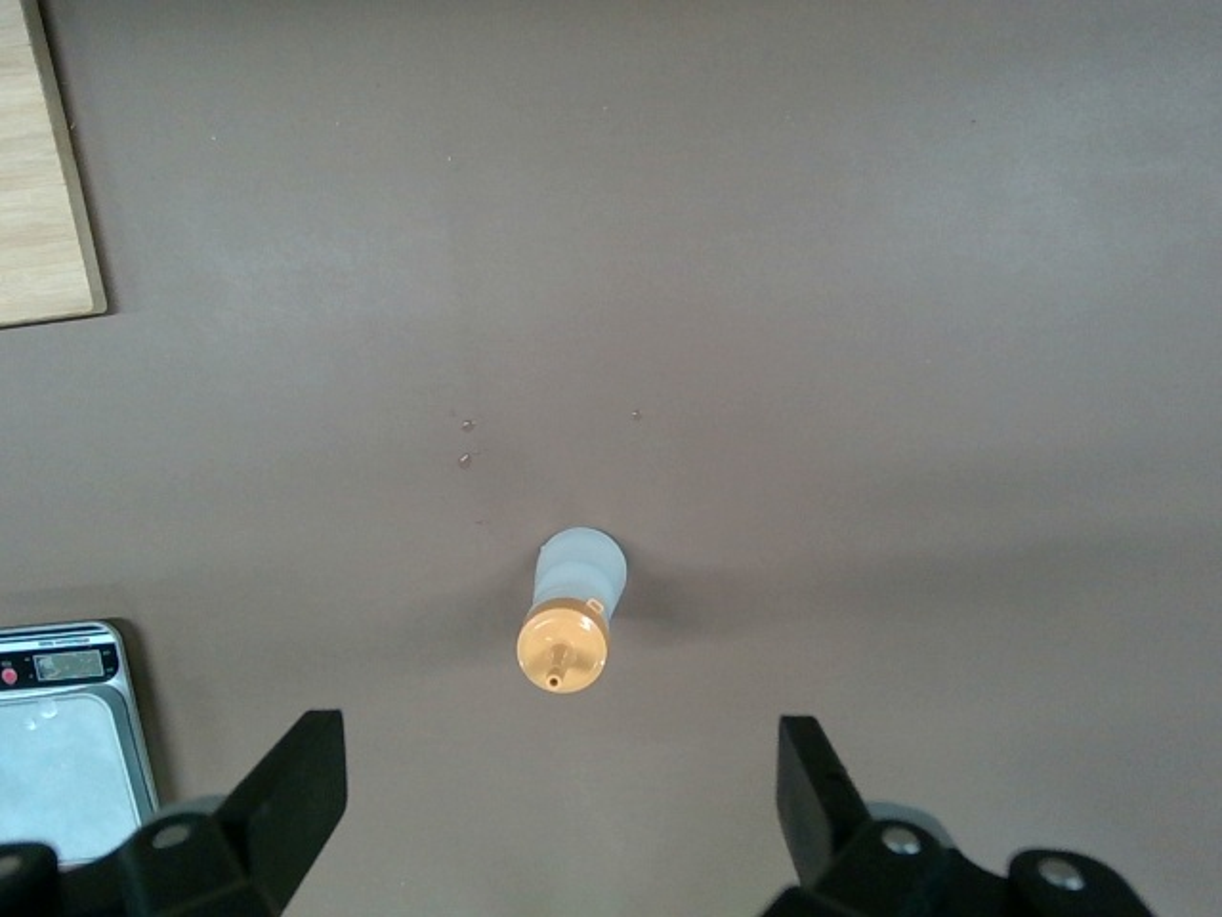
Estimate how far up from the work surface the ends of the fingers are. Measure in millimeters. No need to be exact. 411
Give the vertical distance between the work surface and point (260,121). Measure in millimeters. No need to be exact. 0
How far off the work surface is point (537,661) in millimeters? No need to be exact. 163
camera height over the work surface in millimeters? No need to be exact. 562
